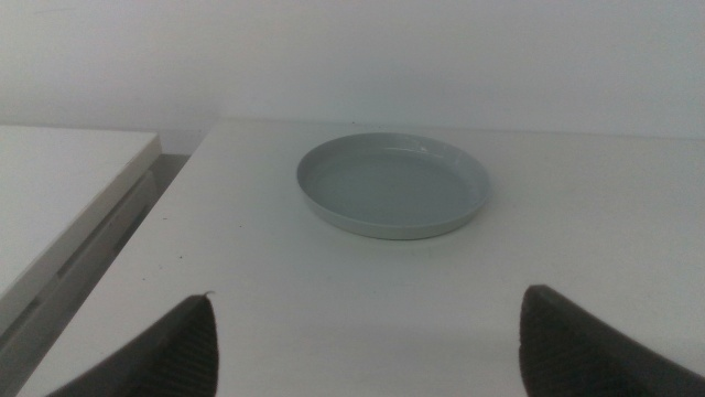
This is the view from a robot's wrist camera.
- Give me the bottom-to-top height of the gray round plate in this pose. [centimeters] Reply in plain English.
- It's 2 centimeters tall.
